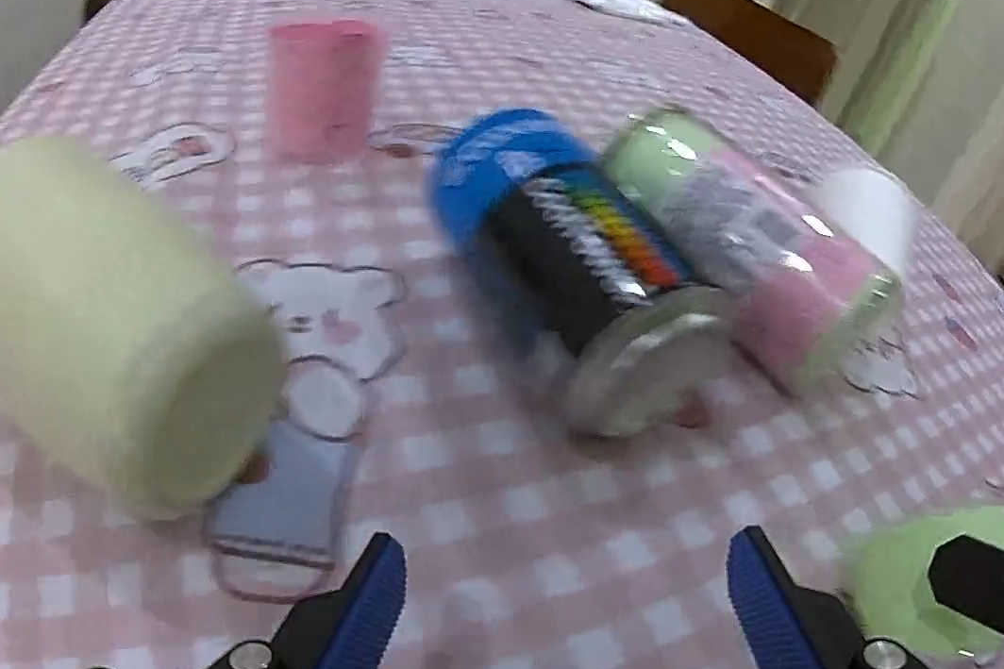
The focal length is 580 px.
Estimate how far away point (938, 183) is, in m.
1.81
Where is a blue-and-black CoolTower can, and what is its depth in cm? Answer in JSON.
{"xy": [613, 327], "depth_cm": 14.7}
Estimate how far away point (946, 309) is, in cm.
36.1
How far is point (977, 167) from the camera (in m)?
1.68
